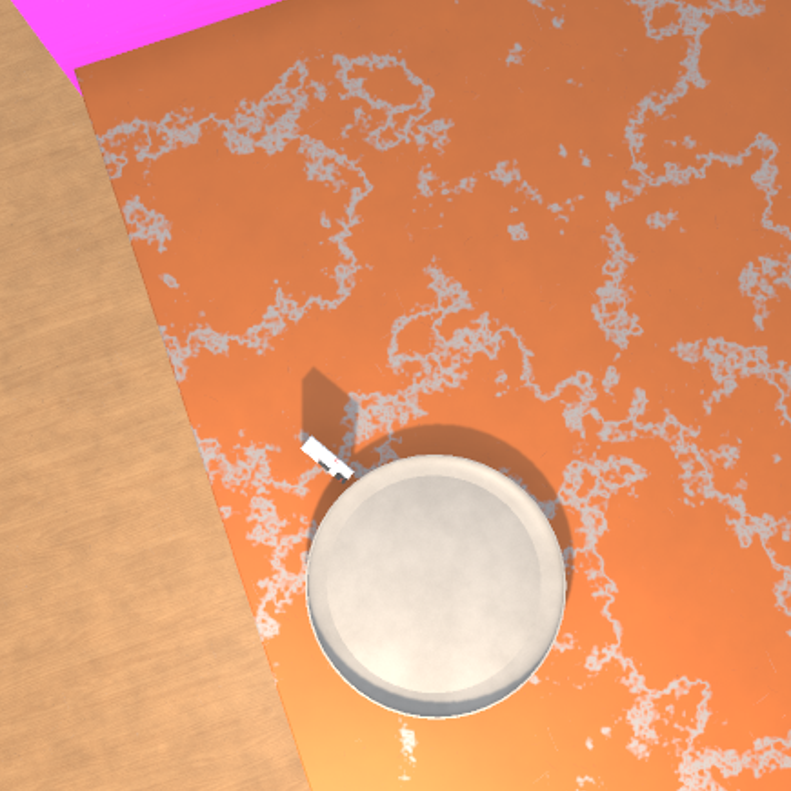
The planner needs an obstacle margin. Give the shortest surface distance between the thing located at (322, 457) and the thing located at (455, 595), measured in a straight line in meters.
0.007 metres
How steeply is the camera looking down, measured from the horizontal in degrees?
85 degrees
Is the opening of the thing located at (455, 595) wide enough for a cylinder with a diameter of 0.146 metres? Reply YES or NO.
YES
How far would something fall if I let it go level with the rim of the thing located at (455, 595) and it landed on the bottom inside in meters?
0.014 metres
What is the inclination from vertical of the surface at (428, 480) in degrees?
87 degrees
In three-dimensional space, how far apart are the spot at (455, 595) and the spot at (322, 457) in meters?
0.195 metres
